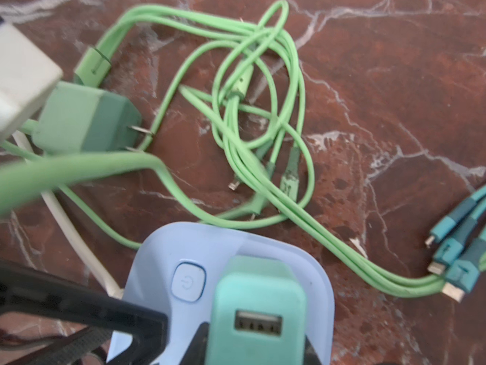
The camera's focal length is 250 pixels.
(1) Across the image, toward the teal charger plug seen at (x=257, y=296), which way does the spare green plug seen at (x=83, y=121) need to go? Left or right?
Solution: right
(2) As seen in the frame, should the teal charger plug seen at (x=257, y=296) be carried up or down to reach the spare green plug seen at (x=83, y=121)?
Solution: up
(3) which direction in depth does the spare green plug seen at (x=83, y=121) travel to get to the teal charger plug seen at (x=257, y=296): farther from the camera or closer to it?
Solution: closer
